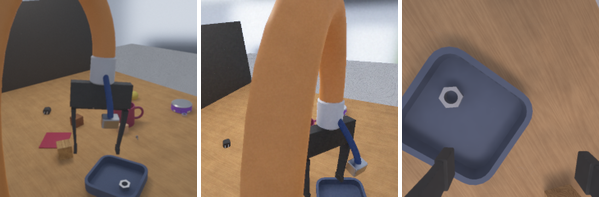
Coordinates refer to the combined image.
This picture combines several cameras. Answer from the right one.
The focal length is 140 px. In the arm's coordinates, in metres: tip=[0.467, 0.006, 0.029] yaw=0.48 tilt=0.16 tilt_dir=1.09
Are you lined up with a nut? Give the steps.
Nut: pixel (446, 101)
Where the gripper would land: (501, 130)
Error right in the image ≈ -0.074 m
Error up in the image ≈ 0.043 m
Image right, in the arm's axes = (cos(yaw), sin(yaw)) = (cos(0.48), sin(0.48)) = (0.887, 0.462)
Image up, in the arm's axes = (-sin(yaw), cos(yaw)) = (-0.462, 0.887)
Move = error right × image right + error up × image up = -0.074 × (0.887, 0.462) + 0.043 × (-0.462, 0.887) = (-0.086, 0.004) m
New position = tip + move = (0.467, 0.006) + (-0.086, 0.004) = (0.381, 0.010) m
Length of the move = √((-0.086)² + 0.004²) = 0.086 m
Lined up (within 0.02 m)? 0.086 ≥ 0.02, so no
